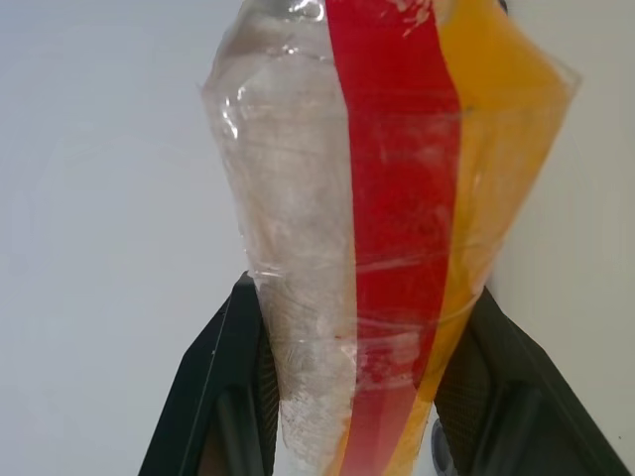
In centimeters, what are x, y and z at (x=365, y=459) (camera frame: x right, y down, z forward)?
(1.0, 4.9, 8.7)

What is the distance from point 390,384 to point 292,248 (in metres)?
0.030

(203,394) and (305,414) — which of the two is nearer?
(203,394)

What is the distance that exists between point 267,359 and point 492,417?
4.0 cm

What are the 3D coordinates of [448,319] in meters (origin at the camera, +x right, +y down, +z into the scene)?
(0.021, 0.013, 0.063)

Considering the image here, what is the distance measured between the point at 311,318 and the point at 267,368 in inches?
0.54

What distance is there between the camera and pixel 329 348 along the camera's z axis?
6.9cm

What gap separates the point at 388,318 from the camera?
0.203ft

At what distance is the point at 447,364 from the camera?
0.237 feet

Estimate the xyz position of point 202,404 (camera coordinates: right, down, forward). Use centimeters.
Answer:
(-1.8, 2.5, 6.0)

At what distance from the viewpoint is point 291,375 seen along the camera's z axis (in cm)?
7.7

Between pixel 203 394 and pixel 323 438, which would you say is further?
pixel 323 438

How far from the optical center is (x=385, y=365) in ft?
0.218

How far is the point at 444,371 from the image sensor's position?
7.3cm

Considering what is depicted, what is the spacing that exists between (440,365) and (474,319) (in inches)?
0.40

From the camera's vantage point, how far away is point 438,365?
0.224 ft

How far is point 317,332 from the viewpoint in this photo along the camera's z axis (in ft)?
0.224

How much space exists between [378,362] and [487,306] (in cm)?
2.4

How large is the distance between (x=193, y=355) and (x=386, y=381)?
1.31 inches

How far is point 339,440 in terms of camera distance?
0.084 meters
